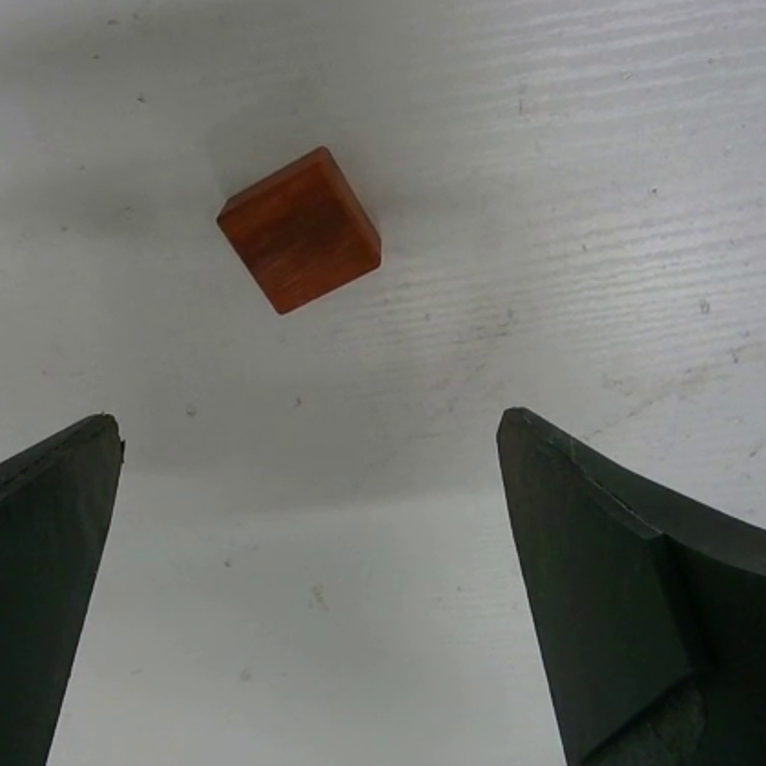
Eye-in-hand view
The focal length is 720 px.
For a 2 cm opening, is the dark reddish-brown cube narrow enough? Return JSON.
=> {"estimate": false}
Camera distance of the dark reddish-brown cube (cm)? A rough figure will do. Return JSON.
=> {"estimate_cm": 17}
